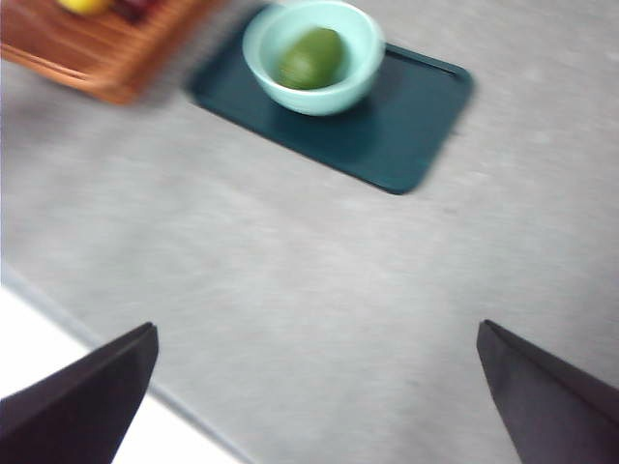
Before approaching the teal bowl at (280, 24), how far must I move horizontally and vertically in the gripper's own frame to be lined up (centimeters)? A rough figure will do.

The gripper should go 3 centimeters left and 10 centimeters up.

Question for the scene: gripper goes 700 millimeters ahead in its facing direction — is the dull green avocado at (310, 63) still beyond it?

No

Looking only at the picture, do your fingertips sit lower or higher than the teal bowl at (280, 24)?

In the picture, the fingertips appear lower than the teal bowl at (280, 24).

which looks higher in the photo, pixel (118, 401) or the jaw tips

In the photo, the jaw tips appear higher than pixel (118, 401).

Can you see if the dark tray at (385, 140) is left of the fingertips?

No

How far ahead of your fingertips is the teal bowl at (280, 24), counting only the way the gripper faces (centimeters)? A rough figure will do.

Around 36 centimeters forward.

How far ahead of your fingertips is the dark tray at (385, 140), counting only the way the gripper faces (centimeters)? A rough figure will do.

I'd say 31 centimeters.

